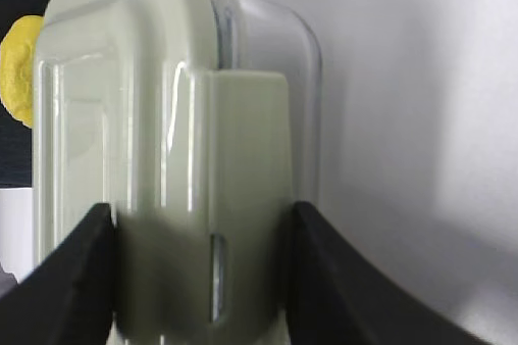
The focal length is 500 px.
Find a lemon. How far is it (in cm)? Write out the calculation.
Location: (15, 48)
Opposite edges: (12, 117), (22, 17)
Apparent size = sqrt((22 - 12)**2 + (117 - 17)**2) = 100 px
Physical size ~ 5.9 cm
Depth = focal length * physical size / apparent size = 500 * 5.9 / 100 = 29.5 cm
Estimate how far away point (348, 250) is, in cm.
9.3
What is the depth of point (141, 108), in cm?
10.4
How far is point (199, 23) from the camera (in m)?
0.097
